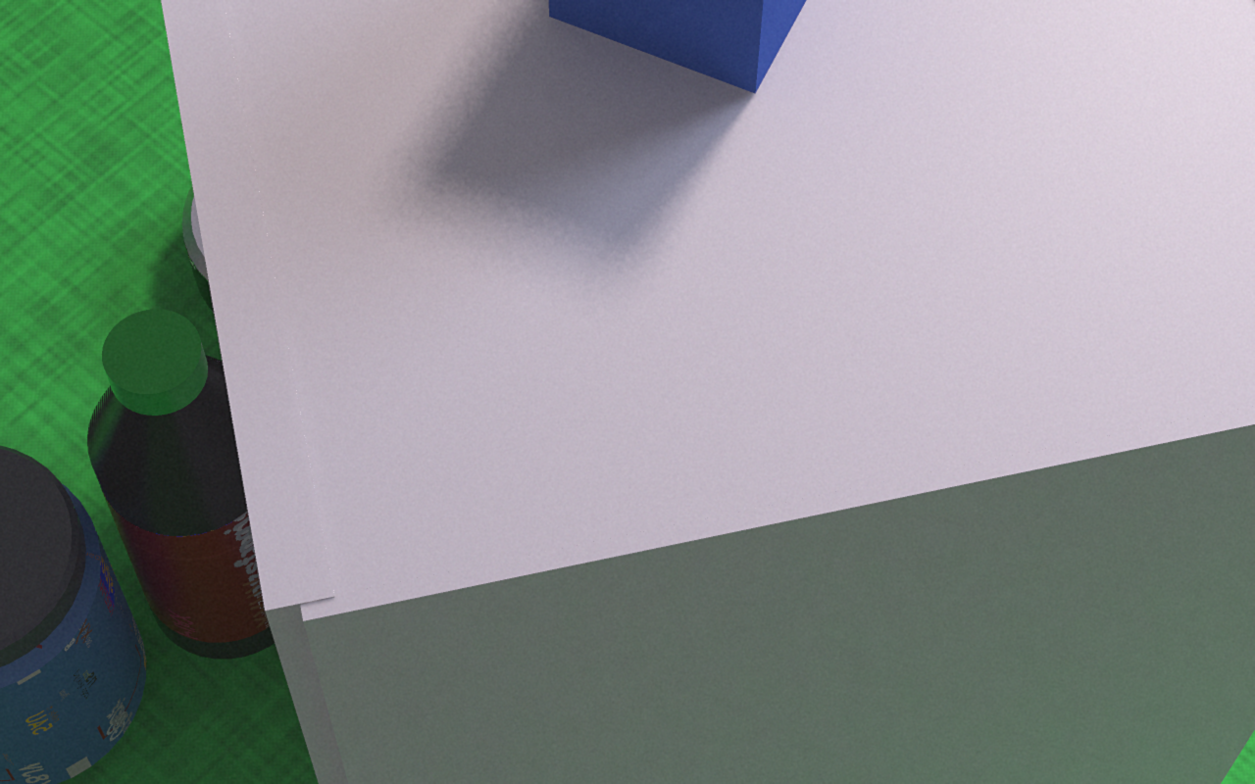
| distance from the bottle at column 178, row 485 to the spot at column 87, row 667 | 3 inches. |
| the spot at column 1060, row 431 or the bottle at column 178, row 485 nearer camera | The spot at column 1060, row 431. |
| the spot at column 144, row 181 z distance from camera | 37 inches. |
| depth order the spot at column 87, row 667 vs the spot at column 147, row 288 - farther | The spot at column 147, row 288. |
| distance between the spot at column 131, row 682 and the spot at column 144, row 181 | 9 inches. |
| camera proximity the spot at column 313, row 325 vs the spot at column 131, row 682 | The spot at column 313, row 325. |
